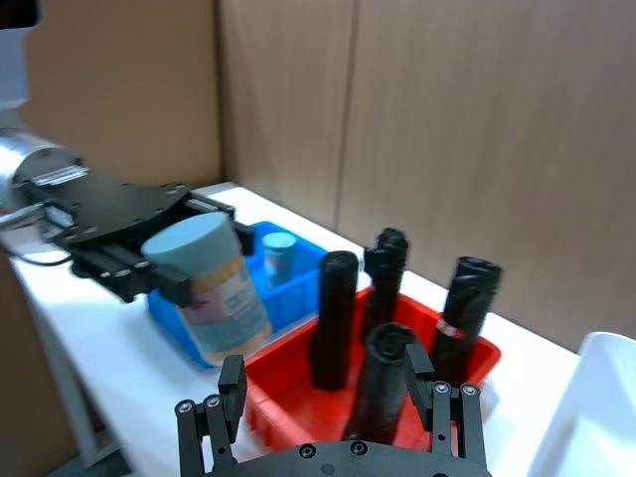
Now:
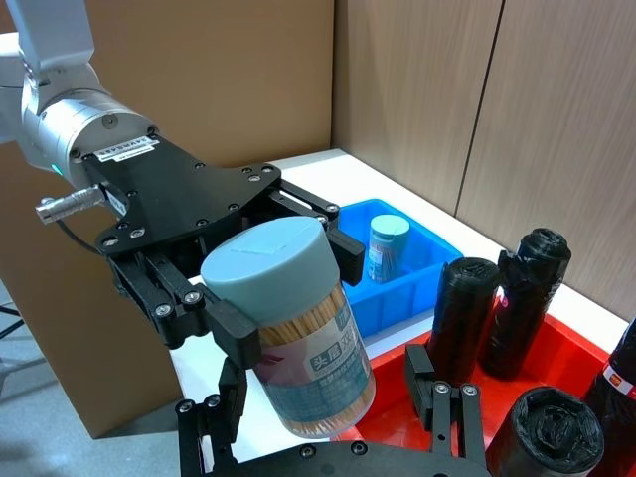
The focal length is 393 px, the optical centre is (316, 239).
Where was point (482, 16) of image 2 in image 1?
[337, 72]
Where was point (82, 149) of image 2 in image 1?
[23, 176]
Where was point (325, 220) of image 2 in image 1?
[227, 215]
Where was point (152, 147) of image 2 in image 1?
[84, 173]
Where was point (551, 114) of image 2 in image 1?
[394, 146]
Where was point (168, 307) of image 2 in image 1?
[127, 270]
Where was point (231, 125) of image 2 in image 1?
[122, 162]
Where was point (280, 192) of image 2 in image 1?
[192, 200]
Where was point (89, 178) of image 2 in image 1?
[29, 199]
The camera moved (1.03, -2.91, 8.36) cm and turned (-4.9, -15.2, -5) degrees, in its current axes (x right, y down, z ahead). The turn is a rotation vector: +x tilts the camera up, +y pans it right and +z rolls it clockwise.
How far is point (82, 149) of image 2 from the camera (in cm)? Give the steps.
In image 1: (23, 176)
Lens distortion: small
Corrected for the turn = (23, 176) rotated by (4.9, 15.2, 5) degrees = (164, 134)
Disparity in x = 164 - 82 = 82 px
Pixels from centre = 164 - 316 = -152 px
Depth = (focal length * move right - pixels from centre * move ahead) / disparity = (393 * 1.03 - (-152) * 8.36) / 82 = (404.79 - (-1270.72)) / 82 = 1675.51 / 82 = 20.4 cm
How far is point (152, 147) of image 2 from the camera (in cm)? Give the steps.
In image 1: (84, 173)
Lens distortion: small
Corrected for the turn = (84, 173) rotated by (4.9, 15.2, 5) degrees = (212, 133)
Disparity in x = 212 - 152 = 60 px
Pixels from centre = 212 - 316 = -104 px
Depth = (focal length * move right - pixels from centre * move ahead) / disparity = (393 * 1.03 - (-104) * 8.36) / 60 = (404.79 - (-869.44)) / 60 = 1274.23 / 60 = 21.2 cm
